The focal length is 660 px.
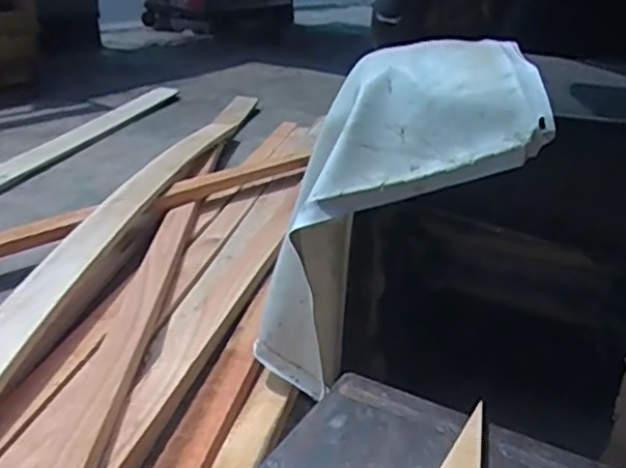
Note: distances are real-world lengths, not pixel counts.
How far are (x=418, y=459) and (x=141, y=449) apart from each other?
0.43m

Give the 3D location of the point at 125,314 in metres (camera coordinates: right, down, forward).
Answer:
(-0.321, 0.138, 1.140)

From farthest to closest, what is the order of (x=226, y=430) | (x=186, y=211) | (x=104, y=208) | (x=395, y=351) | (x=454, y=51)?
(x=186, y=211) → (x=104, y=208) → (x=395, y=351) → (x=226, y=430) → (x=454, y=51)

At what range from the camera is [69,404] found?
2.985ft

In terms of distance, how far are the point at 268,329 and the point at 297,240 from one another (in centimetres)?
27.2

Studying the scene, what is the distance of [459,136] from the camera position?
717 millimetres

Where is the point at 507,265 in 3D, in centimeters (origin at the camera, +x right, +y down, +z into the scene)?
(28.0, 4.6, 95.7)

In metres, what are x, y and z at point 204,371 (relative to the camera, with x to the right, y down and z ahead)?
(-0.170, 0.216, 1.041)

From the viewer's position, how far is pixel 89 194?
5.981ft

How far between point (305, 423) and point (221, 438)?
0.32 meters

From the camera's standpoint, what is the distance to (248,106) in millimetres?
2758

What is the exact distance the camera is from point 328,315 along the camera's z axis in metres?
0.86

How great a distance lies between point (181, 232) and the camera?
4.890 ft

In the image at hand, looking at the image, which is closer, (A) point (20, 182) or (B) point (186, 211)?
(B) point (186, 211)

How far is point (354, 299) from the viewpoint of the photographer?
0.98m

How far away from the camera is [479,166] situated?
0.70 m

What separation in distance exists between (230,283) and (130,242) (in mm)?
261

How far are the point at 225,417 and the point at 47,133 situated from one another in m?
1.46

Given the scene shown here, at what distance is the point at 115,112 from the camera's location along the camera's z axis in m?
2.36

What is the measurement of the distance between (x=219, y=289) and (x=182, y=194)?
0.42 m

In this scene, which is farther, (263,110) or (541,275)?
(263,110)

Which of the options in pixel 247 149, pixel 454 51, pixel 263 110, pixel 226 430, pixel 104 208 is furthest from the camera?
pixel 263 110

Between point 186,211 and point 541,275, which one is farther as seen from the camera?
point 186,211
